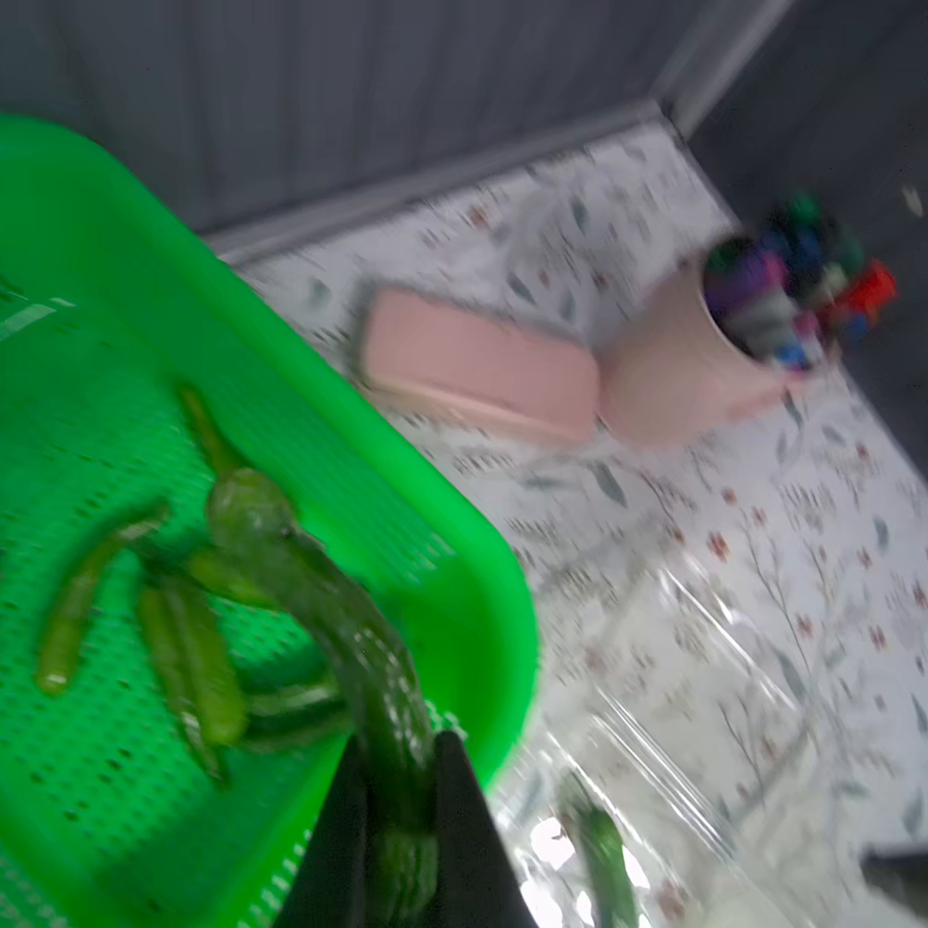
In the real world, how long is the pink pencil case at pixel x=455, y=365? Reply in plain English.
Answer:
The overall length of the pink pencil case at pixel x=455, y=365 works out to 0.161 m.
